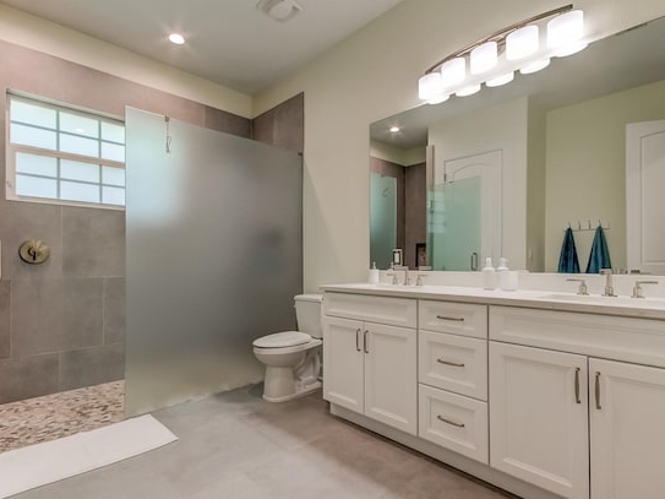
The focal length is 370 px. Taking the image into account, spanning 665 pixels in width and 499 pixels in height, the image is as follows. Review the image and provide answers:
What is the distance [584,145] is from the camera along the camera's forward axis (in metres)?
1.79

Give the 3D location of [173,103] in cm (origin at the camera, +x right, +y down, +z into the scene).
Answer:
(-140, -128, 325)

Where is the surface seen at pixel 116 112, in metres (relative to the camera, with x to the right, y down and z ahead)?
(-1.73, -1.10, 2.94)

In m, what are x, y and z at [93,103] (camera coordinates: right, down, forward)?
(-1.84, -1.12, 2.82)

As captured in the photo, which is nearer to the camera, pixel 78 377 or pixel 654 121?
pixel 654 121

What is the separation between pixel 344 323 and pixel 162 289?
121 cm

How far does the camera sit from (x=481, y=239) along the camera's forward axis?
2.11 meters

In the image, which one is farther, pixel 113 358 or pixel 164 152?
pixel 113 358

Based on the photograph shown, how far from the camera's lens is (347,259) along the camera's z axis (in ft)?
9.47

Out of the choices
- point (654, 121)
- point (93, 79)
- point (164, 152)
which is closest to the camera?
point (654, 121)

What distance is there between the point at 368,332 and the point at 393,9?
216 cm

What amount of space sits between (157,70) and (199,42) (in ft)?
1.77

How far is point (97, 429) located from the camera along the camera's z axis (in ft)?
6.93

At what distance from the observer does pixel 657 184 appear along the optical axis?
1.59 m

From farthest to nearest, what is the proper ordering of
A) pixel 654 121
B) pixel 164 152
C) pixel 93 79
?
1. pixel 93 79
2. pixel 164 152
3. pixel 654 121

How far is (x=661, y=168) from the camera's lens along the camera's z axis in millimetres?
1579

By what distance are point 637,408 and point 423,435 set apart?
0.87m

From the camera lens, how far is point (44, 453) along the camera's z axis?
1.85 m

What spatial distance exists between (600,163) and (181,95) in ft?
10.4

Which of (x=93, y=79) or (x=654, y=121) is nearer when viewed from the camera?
(x=654, y=121)

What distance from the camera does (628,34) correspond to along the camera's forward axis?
1.63 meters

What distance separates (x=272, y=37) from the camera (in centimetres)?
283

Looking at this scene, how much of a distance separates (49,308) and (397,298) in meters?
2.52
